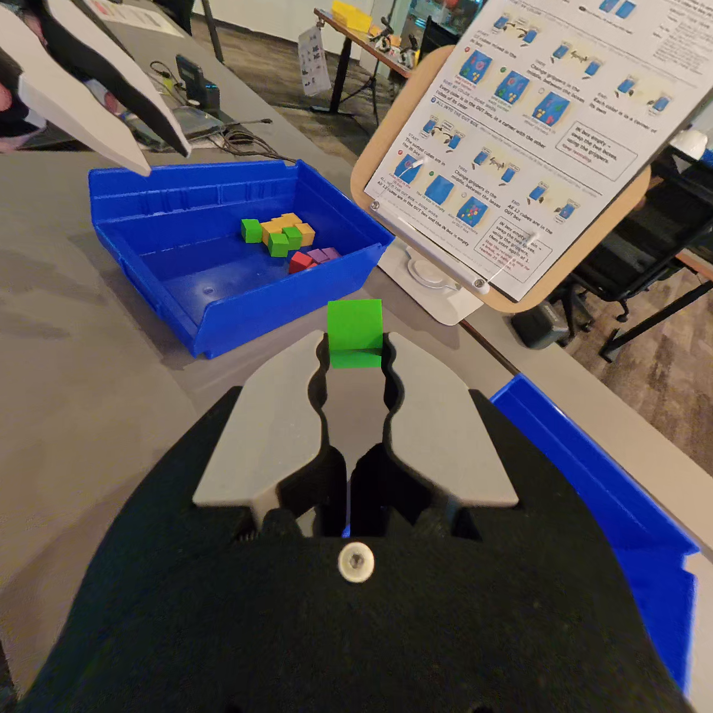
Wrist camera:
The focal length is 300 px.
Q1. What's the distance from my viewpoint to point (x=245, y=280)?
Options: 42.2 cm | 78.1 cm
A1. 42.2 cm

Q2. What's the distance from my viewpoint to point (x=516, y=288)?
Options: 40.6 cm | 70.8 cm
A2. 40.6 cm

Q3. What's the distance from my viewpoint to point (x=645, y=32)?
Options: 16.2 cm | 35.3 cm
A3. 35.3 cm

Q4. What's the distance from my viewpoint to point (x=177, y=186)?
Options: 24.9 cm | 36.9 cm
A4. 36.9 cm

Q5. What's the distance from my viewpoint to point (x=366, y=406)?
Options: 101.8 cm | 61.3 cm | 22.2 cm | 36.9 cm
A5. 36.9 cm

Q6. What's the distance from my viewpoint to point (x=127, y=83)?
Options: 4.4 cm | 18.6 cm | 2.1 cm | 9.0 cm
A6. 18.6 cm

